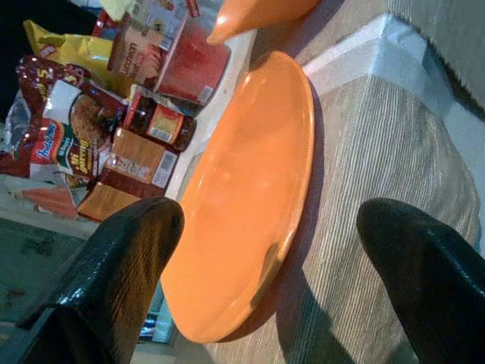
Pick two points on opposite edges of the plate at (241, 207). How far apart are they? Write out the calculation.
Actual span ≈ 18.7 cm
Edge pixels: (186, 337), (301, 69)
Span in the image = √((301 − 186)² + (337 − 69)²) = 292 px
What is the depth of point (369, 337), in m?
0.152
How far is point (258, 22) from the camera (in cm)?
22.5
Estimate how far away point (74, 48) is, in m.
0.487
